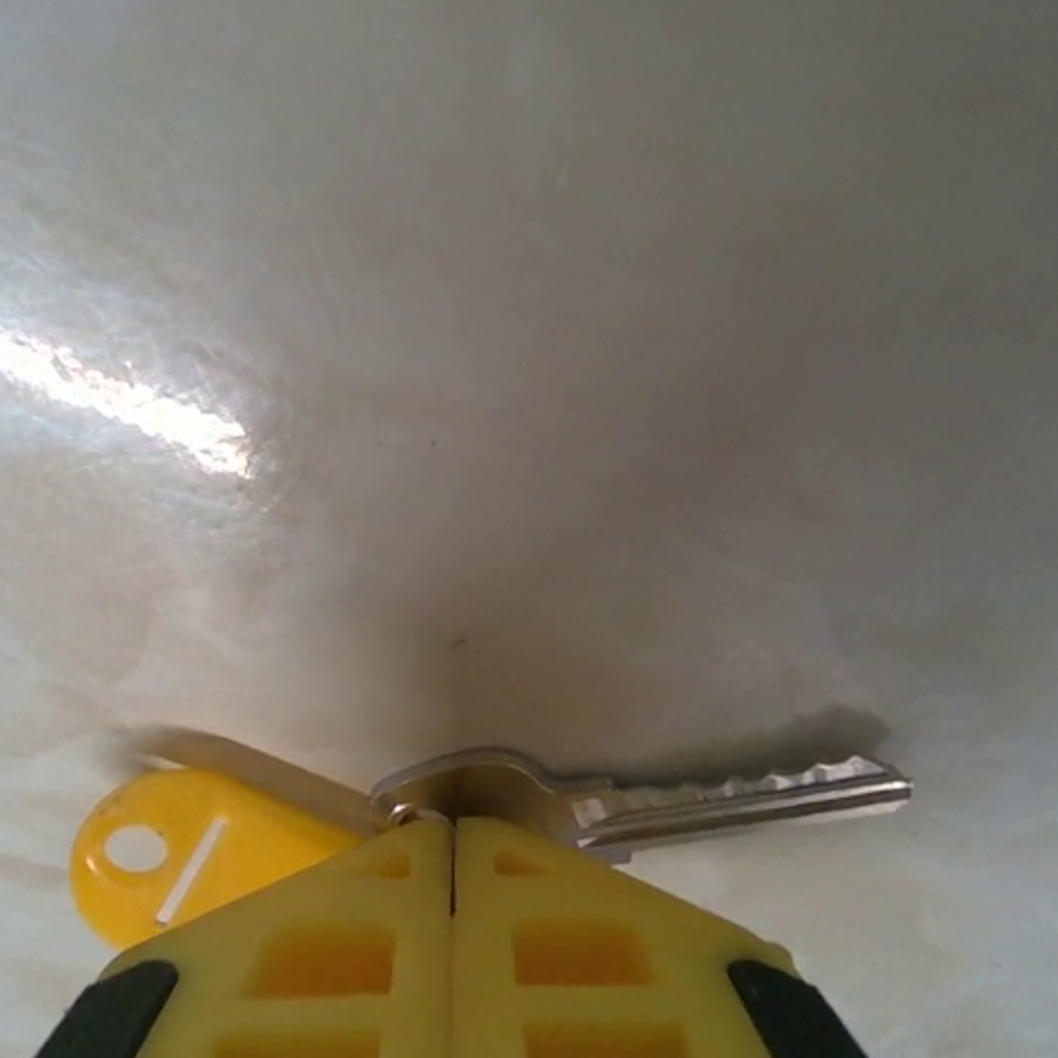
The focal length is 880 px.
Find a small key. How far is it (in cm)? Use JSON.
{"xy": [606, 818], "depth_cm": 9.1}
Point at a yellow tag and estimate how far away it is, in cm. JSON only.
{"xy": [185, 840], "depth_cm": 9.1}
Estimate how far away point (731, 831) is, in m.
0.093
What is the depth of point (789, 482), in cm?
6.9
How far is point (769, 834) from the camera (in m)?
0.094
